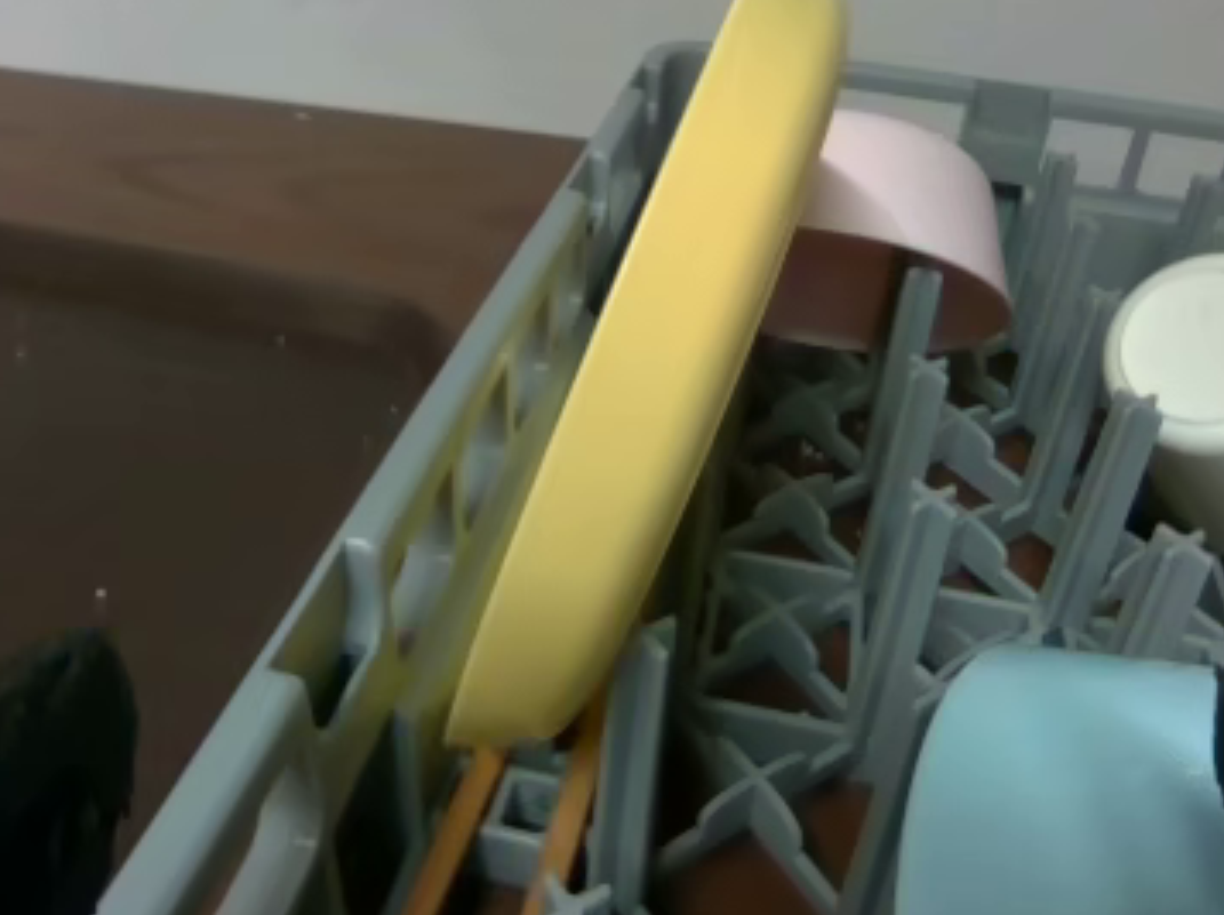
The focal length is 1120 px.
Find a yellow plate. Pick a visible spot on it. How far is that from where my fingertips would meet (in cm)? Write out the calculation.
Where the fingertips would meet: pixel (656, 715), depth ≈ 9.5 cm
Yellow plate: pixel (694, 279), depth ≈ 16.5 cm
Forward = object depth - fingertip depth = 16.5 - 9.5 = 7.0 cm
Right of the fingertips ≈ 0.5 cm
Down from the fingertips ≈ -3.9 cm
Distance = √(forward² + right² + down²) = √(7.0² + 0.5² + (-3.9)²) = 8.0 cm
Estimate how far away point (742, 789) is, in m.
0.254
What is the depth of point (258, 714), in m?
0.169
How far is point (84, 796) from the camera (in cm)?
8.9
